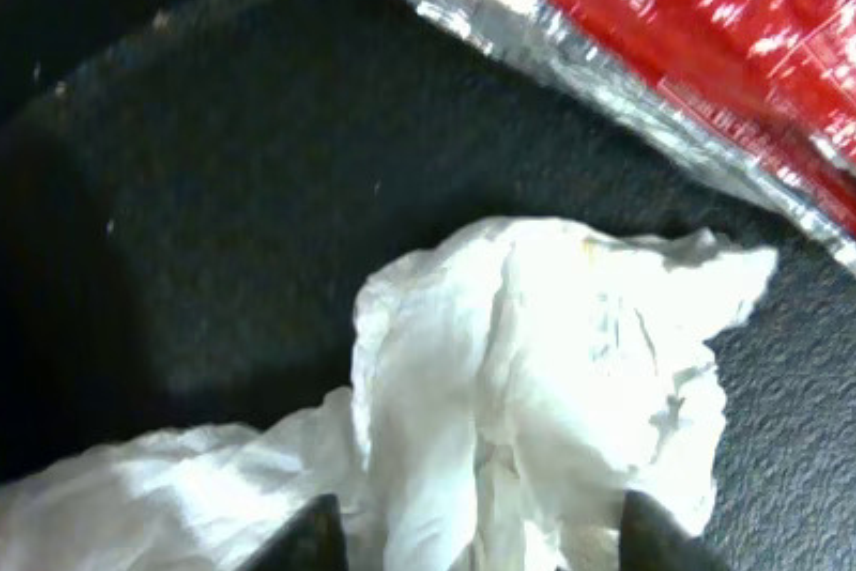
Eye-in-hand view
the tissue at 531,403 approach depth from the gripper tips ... 0.008 metres
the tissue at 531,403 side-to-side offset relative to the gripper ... Right by 0.007 metres
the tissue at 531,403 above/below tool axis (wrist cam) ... Up by 0.016 metres
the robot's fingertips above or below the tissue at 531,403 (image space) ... Below
